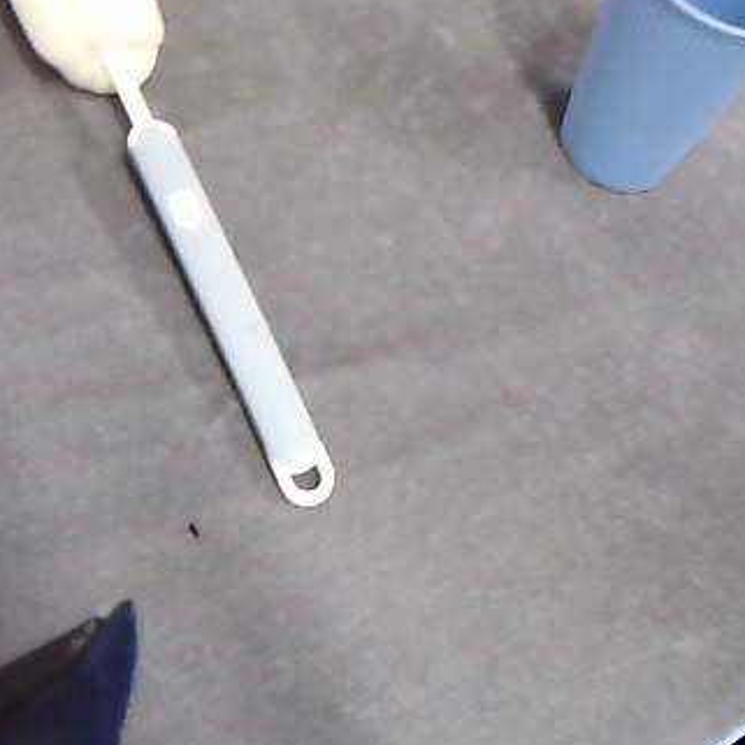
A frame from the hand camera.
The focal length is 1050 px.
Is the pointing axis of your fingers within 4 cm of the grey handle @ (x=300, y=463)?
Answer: Nope
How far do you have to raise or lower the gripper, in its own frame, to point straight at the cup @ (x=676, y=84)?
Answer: Up by 5 cm
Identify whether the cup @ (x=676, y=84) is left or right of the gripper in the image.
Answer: Right
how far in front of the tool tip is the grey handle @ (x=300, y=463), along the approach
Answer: Approx. 23 cm
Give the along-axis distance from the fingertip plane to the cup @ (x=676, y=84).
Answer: Approx. 36 cm
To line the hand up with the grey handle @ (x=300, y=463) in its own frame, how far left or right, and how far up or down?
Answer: Left by 6 cm, then down by 7 cm
